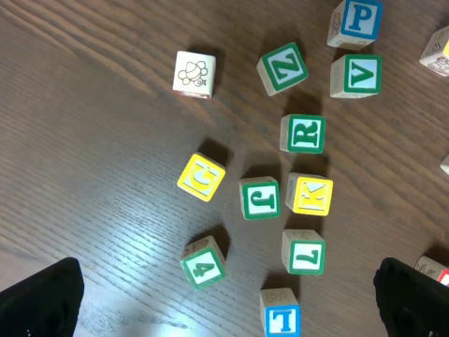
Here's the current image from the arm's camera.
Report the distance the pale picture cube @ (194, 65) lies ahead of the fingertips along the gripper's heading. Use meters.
Approx. 0.177 m.
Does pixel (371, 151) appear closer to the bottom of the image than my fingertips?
No.
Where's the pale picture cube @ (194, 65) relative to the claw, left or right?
Left.
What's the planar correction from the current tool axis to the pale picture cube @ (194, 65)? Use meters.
Left 0.025 m; up 0.041 m.
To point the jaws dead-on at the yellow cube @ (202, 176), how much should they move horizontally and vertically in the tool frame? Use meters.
Left 0.019 m; down 0.041 m.
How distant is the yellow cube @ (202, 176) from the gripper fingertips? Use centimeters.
Approx. 15.4 cm.
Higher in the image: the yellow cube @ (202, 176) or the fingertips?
The yellow cube @ (202, 176).
